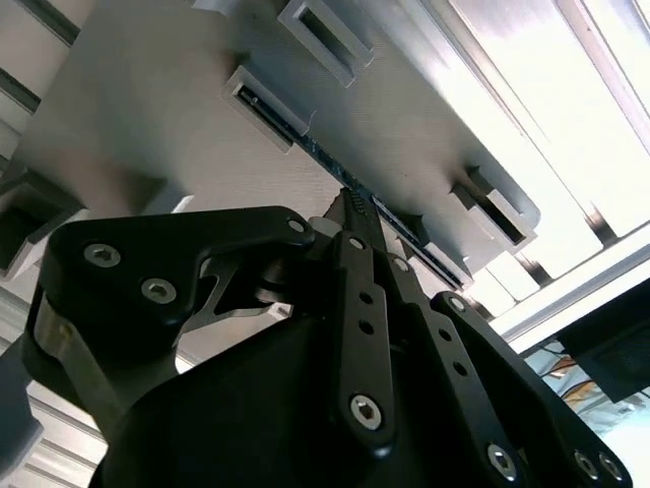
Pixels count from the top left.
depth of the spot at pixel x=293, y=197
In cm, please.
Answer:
20.1cm
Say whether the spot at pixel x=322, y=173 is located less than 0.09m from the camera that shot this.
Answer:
No
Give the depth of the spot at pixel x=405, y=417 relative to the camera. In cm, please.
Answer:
7.6cm
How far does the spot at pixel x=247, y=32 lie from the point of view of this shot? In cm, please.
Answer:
16.5cm
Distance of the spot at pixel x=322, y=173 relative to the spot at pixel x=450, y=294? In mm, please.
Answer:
94mm
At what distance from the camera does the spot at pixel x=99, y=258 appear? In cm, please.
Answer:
7.5cm
